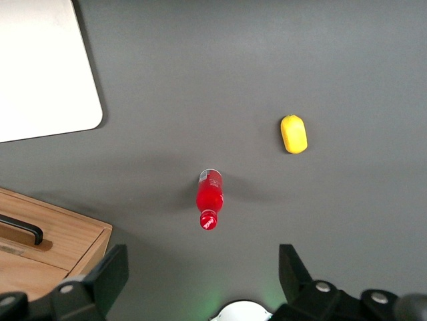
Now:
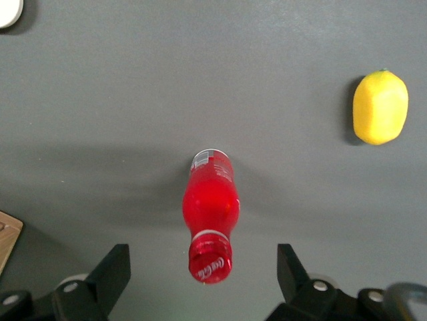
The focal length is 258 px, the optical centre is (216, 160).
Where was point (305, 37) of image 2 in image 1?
[248, 102]
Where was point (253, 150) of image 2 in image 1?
[232, 165]
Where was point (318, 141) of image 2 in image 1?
[267, 154]
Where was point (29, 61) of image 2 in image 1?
[106, 140]
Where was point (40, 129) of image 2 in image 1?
[115, 173]
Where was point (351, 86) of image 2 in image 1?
[278, 123]
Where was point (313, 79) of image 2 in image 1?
[257, 122]
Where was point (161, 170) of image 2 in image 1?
[182, 184]
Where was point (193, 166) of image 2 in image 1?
[199, 181]
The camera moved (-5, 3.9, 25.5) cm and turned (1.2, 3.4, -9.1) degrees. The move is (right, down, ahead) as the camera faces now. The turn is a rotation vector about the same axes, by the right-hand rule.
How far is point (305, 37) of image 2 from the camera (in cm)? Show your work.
In image 1: (248, 102)
Lens distortion: small
Corrected for the turn = (248, 102) rotated by (-1.2, -3.4, 9.1) degrees = (241, 113)
Shift in y = 113 - 37 = 76 px
Pixels from centre = 113 - 160 = -47 px
Depth = (focal length · move down - pixels from centre · move ahead) / shift = (258 · 3.9 - (-47) · 25.5) / 76 = (1006.2 - (-1198.5)) / 76 = 2204.7 / 76 = 29.0 cm
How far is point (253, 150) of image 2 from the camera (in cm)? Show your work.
In image 1: (232, 165)
Lens distortion: small
Corrected for the turn = (232, 165) rotated by (-1.2, -3.4, 9.1) degrees = (215, 172)
Shift in x = 215 - 253 = -38 px
Pixels from centre = 215 - 216 = -1 px
Depth = (focal length · move right - pixels from centre · move ahead) / shift = (258 · (-5) - (-1) · 25.5) / (-38) = (-1290 - (-25.5)) / (-38) = -1264.5 / (-38) = 33.3 cm
